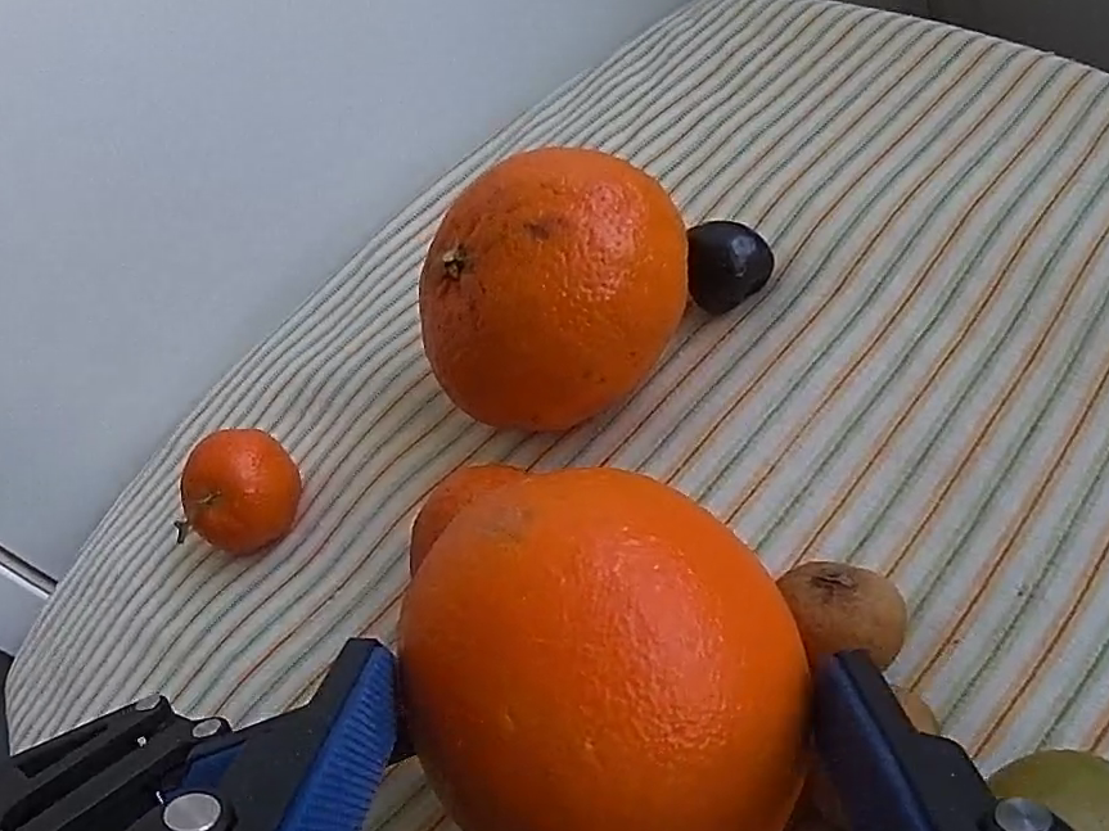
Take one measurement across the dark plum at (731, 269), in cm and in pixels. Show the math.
Real span ≈ 2.3 cm
Opposite edges: (729, 222), (733, 310)
Apparent span = √((733 − 729)² + (310 − 222)²) = 88 px
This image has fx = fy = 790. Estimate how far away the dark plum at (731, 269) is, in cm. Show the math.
Distance from the camera = focal length × real span ÷ apparent span = 790 × 2.3 ÷ 88 = 20.6 cm
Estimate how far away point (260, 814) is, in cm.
7.4
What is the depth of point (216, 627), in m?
0.210
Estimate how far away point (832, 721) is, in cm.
10.4
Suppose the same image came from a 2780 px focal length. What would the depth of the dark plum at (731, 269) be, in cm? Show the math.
Distance from the camera = focal length × real span ÷ apparent span = 2780 × 2.3 ÷ 88 = 72.7 cm
